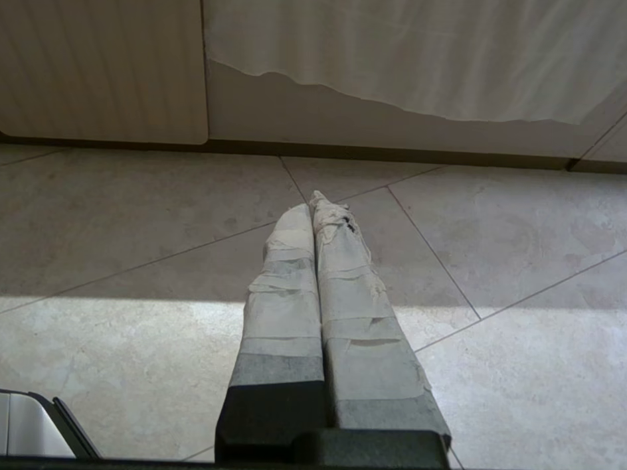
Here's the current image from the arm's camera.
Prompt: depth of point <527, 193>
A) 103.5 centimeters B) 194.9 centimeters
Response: A)

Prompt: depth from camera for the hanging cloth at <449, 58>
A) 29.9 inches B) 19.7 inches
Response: A)

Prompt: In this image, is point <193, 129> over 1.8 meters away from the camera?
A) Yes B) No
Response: B)

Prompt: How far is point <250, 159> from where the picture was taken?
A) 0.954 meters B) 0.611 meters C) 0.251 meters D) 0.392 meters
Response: A)

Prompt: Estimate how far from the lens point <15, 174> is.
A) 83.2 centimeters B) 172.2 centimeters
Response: A)

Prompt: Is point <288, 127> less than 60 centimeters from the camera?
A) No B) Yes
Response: A)

